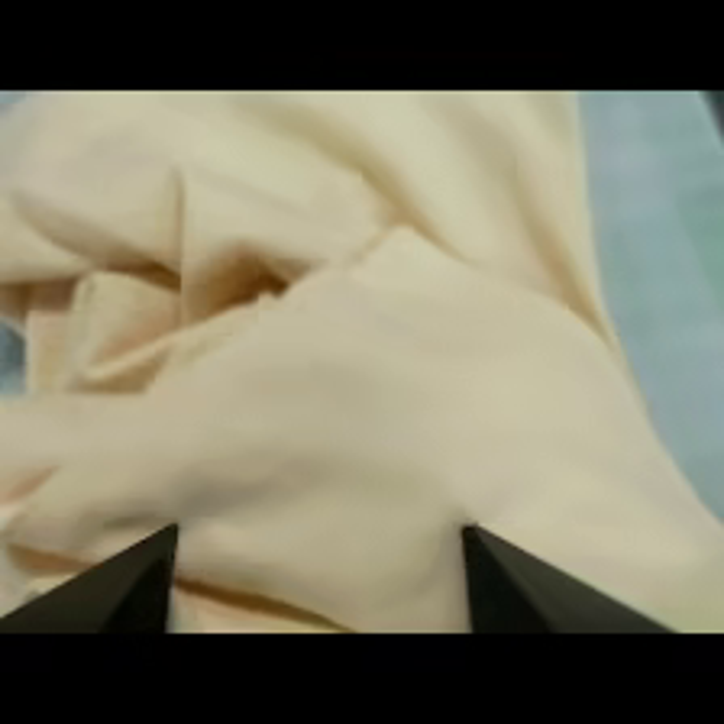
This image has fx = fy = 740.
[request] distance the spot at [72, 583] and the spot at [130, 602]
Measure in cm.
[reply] 1.3
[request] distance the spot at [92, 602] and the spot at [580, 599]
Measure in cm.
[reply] 9.5
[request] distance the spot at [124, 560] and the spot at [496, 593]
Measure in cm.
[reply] 8.5
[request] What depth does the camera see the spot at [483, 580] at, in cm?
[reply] 18.1
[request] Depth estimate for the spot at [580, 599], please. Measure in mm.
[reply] 146
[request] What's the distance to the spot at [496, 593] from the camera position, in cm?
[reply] 17.1
